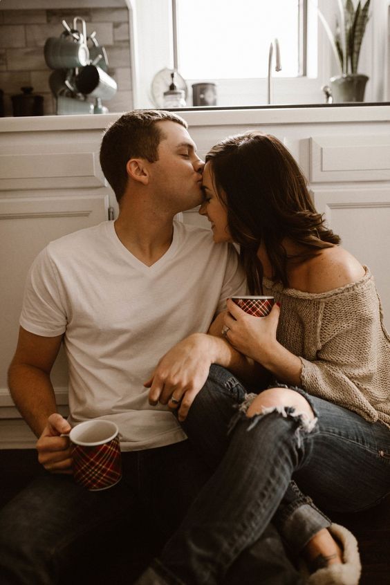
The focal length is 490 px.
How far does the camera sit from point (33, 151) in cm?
135

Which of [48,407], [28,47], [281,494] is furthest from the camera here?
[28,47]

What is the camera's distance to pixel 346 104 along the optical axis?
137cm

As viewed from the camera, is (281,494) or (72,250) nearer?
(281,494)

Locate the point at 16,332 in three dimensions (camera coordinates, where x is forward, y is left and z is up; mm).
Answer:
(1438, 522, -118)

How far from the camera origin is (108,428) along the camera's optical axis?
0.93 metres

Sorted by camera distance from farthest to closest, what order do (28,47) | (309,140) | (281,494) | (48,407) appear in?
(28,47) → (309,140) → (48,407) → (281,494)

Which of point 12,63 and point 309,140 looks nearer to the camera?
point 309,140

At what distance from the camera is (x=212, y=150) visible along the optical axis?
3.77ft

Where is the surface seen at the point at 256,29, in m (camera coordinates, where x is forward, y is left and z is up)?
(2.04, -0.26, 1.09)

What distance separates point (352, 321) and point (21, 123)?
100 centimetres

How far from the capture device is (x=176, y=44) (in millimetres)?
2014

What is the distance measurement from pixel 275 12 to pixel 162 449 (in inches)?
71.3

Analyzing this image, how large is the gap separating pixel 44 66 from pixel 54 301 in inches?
47.0

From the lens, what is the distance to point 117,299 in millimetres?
1137

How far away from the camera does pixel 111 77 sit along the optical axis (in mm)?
1903

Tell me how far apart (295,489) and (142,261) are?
1.99 ft

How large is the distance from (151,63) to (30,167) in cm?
88

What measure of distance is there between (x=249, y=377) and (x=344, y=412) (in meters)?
0.24

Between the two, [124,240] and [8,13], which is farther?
[8,13]

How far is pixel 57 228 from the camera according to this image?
4.54 feet

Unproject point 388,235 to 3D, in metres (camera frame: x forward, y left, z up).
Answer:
(1.39, -0.55, 0.16)

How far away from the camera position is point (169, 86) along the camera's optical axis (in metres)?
1.73
